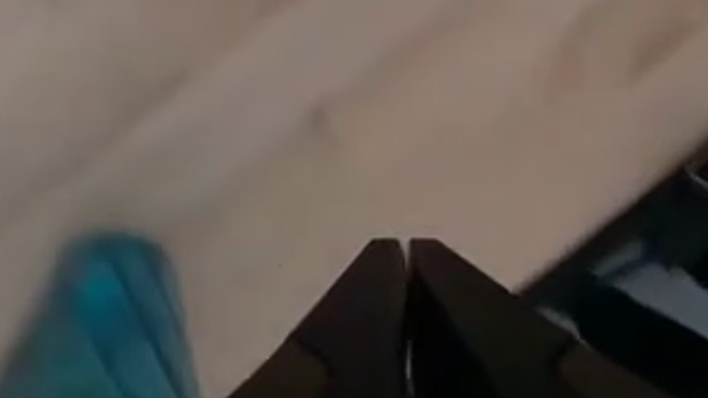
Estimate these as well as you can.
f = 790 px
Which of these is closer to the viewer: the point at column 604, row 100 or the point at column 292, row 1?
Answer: point at column 292, row 1
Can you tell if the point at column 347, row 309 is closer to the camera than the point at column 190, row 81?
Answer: Yes
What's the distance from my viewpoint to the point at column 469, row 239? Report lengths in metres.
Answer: 0.425
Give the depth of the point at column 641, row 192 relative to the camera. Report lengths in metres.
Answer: 0.440
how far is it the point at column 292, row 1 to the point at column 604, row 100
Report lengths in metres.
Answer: 0.176
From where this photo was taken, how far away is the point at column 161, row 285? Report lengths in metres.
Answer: 0.388
